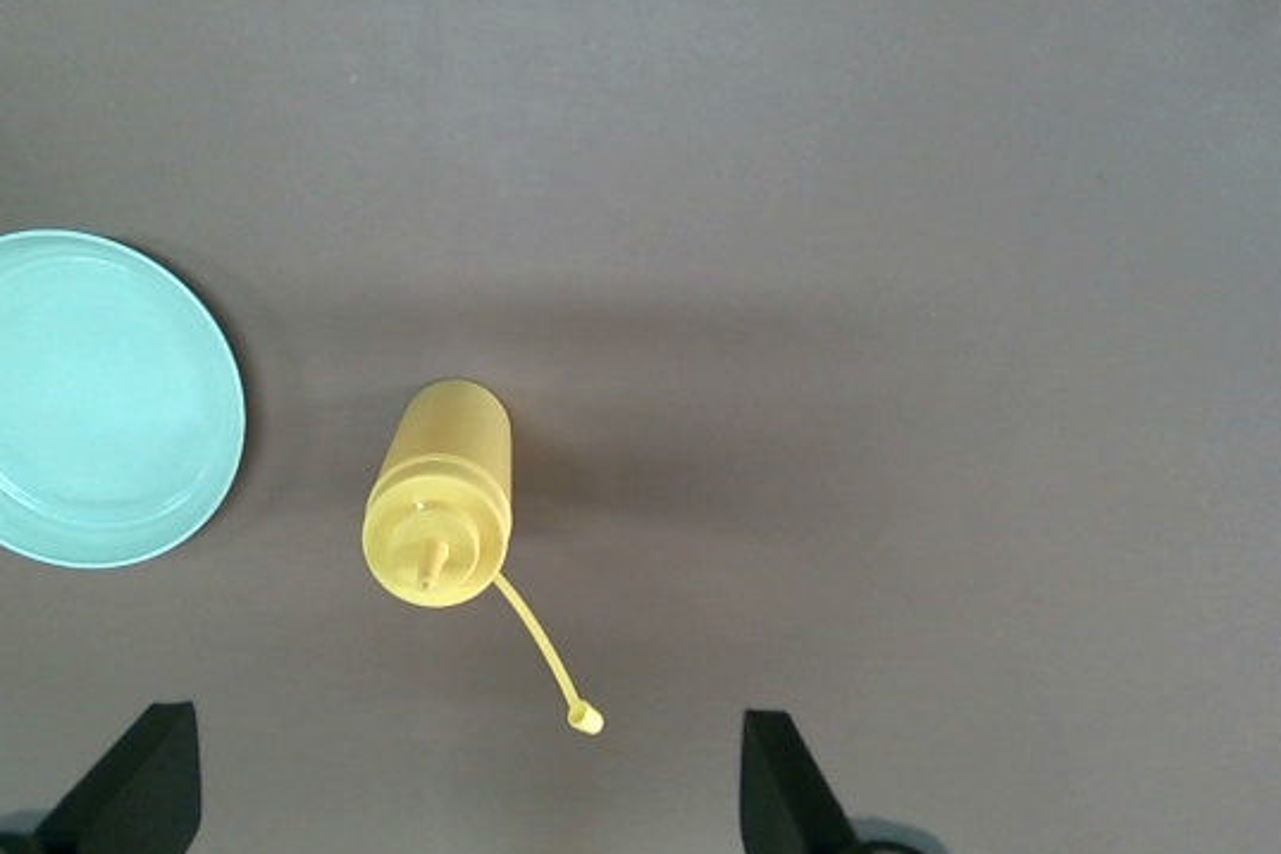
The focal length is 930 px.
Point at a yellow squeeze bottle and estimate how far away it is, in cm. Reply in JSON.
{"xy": [442, 497], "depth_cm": 39.0}
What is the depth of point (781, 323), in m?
0.533
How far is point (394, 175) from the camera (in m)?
0.514
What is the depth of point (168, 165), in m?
0.513
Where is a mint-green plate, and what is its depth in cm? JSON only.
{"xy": [65, 382], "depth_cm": 53.7}
